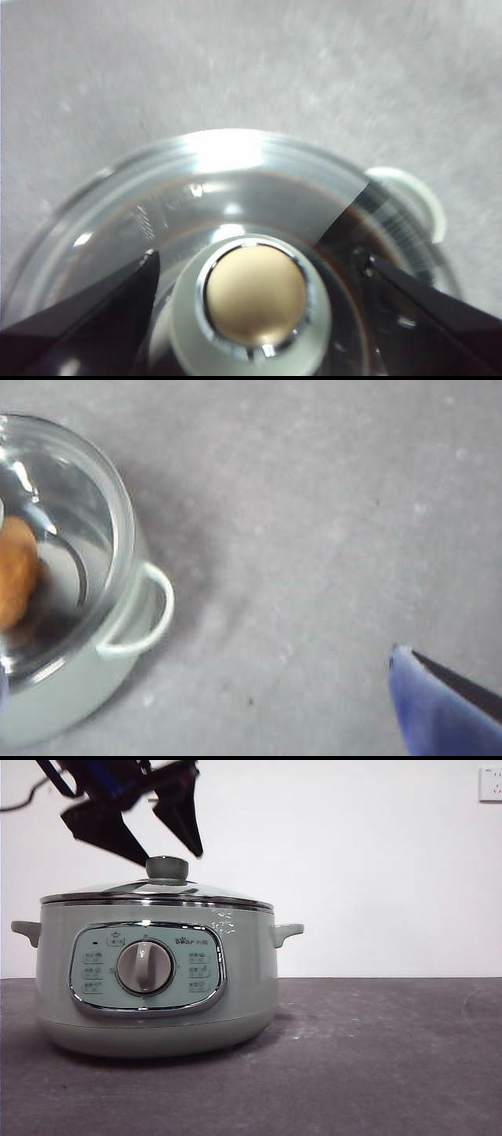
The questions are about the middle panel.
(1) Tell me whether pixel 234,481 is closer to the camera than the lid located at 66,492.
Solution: no
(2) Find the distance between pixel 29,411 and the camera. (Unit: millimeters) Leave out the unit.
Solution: 618
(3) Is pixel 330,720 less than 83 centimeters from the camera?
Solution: yes
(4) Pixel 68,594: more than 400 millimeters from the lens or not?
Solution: yes
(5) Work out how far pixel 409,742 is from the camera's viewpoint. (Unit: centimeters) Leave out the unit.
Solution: 12.7
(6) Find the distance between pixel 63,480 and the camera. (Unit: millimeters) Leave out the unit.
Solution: 464
